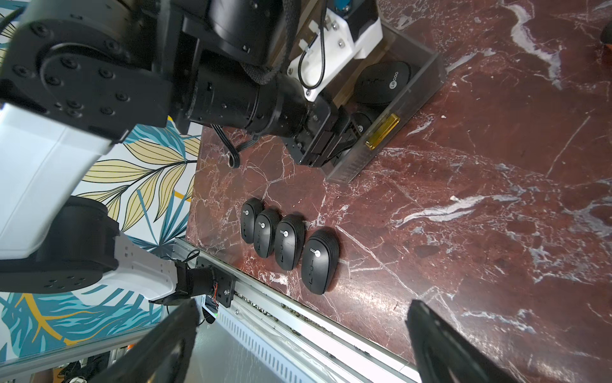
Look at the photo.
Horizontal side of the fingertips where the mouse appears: right
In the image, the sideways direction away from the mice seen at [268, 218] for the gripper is right.
